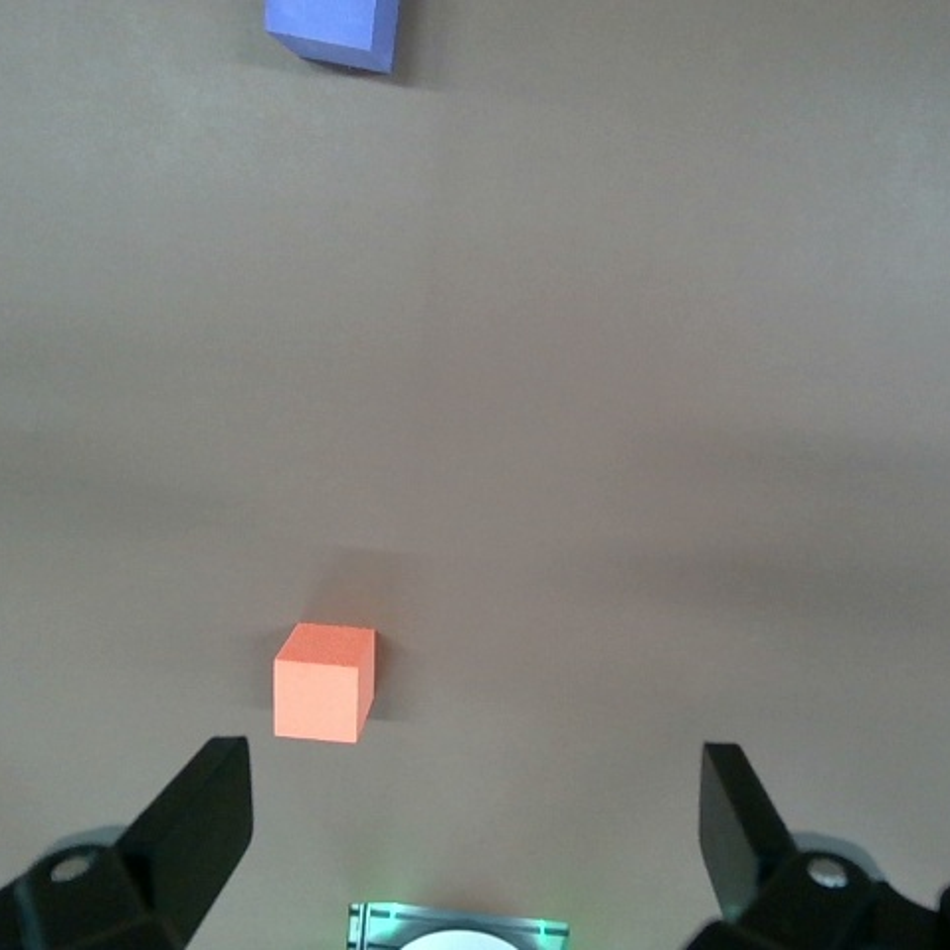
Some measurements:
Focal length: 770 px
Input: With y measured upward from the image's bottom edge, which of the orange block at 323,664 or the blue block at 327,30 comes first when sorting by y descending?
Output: the blue block
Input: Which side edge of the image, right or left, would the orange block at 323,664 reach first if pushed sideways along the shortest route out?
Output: left
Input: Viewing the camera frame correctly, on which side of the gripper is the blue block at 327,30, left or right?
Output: left
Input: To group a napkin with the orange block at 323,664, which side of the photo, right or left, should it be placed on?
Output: left
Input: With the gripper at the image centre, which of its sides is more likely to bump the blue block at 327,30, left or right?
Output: left
